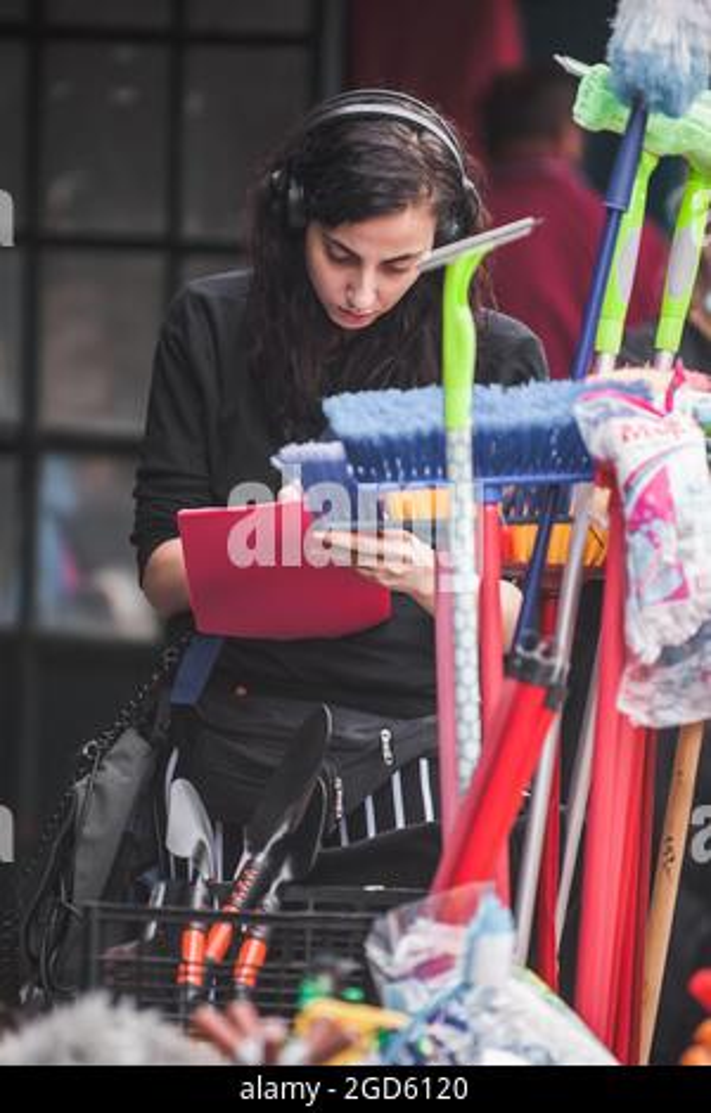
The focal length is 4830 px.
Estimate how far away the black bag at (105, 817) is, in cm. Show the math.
Opposite edges: (186, 634), (9, 998)
Real span ≈ 38.2 cm
Apparent span = √((186 - 9)² + (998 - 634)²) = 405 px
Depth = focal length · real span / apparent span = 4830 · 38.2 / 405 = 455.6 cm
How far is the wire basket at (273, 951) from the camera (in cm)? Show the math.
Opposite edges: (86, 978), (420, 896)
Real span ≈ 26.3 cm
Apparent span = √((420 - 86)² + (978 - 896)²) = 344 px
Depth = focal length · real span / apparent span = 4830 · 26.3 / 344 = 369.3 cm
